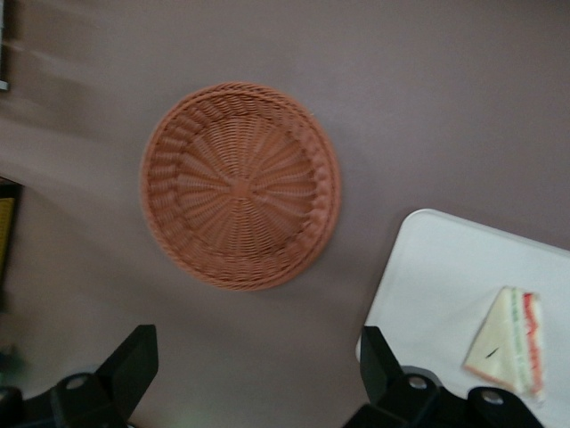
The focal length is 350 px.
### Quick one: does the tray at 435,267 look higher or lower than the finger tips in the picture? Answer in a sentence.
The tray at 435,267 is higher in the picture.

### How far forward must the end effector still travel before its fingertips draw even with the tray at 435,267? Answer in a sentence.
Depth-wise, along the approach, the tray at 435,267 lies in front of the fingers by 0.339 metres.

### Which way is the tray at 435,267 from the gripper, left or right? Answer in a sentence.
The lateral correction needed for the tray at 435,267 is to the right.

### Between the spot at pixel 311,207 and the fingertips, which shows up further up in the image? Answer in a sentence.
In the image, the spot at pixel 311,207 appears further up.

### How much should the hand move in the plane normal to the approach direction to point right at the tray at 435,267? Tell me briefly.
You'd move 0.235 metres right and 0.077 metres down.

